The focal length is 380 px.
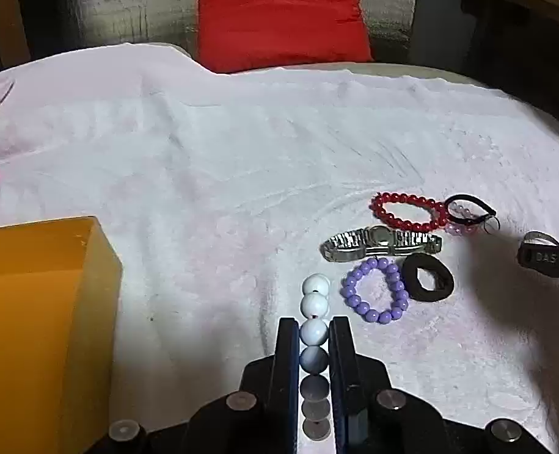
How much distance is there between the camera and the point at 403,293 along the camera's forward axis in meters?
0.274

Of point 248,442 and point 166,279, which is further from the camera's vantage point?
point 166,279

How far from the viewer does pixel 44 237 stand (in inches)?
10.24

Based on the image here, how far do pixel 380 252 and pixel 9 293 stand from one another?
13.36 inches

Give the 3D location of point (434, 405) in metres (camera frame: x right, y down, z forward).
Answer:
(0.101, 0.118, 0.212)

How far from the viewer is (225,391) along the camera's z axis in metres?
0.230

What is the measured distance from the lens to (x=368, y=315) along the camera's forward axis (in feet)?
0.858

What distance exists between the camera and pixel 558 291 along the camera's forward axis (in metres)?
0.270

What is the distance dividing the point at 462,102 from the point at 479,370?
1.552 feet

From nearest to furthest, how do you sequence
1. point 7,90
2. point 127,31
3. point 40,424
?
point 40,424 < point 7,90 < point 127,31

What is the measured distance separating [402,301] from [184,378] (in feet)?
0.555

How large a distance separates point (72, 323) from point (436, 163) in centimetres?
39.8

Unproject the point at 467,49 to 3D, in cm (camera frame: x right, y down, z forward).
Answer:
(58.5, -56.9, 98.5)

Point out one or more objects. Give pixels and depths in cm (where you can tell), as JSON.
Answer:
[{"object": "purple bead bracelet", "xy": [376, 291]}, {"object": "silver watch", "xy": [380, 242], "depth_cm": 31.6}, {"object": "black hair tie", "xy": [429, 279]}, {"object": "red cushion", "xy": [278, 3], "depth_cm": 74.6}, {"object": "open orange box", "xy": [3, 375], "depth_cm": 22.3}, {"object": "red bead bracelet", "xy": [407, 212]}]

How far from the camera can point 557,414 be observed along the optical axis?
0.629 ft

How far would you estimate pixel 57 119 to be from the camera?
1.726 ft

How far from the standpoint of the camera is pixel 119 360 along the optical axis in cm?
24.7
